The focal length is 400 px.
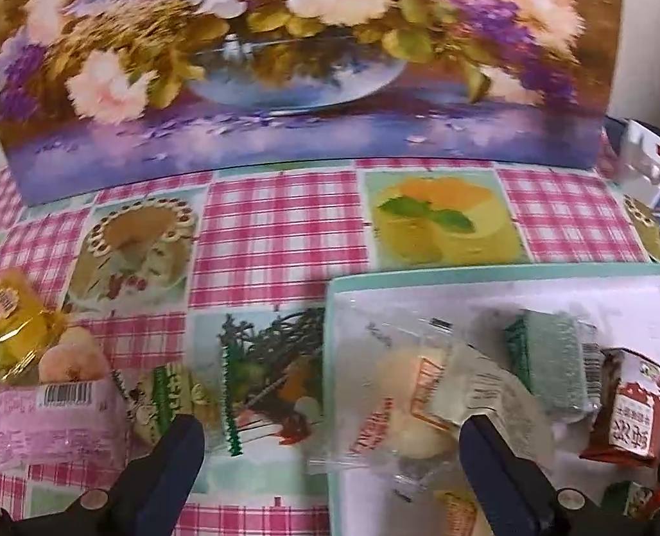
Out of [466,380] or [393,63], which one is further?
[393,63]

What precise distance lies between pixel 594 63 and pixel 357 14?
0.209 metres

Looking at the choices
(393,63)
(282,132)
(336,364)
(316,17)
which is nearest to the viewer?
(336,364)

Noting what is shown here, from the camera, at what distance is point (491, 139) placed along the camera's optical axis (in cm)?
31.4

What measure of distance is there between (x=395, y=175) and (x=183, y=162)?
18.6 cm

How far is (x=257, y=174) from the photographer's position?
331 millimetres

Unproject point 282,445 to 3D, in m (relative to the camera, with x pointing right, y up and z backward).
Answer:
(-0.027, -0.098, -0.203)

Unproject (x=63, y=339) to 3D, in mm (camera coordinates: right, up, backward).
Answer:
(-179, -42, -217)

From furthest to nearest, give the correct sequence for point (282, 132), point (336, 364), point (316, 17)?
point (282, 132) > point (316, 17) > point (336, 364)

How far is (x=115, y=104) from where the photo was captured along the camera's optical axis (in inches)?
11.30

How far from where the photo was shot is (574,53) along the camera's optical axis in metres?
0.253

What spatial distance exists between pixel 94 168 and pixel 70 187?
41mm

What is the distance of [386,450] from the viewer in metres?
0.153

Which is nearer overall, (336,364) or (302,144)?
(336,364)

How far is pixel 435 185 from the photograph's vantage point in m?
0.311

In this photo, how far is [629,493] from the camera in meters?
0.145

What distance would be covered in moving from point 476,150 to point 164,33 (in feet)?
0.915

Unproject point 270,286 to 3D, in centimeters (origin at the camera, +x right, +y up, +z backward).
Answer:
(-4.0, -1.2, -26.2)

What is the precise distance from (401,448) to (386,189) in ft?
0.695

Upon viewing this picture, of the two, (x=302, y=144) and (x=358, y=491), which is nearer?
(x=358, y=491)

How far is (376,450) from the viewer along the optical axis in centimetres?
15.3

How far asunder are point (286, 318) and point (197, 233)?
107 millimetres

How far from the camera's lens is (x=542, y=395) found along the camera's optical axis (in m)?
0.181
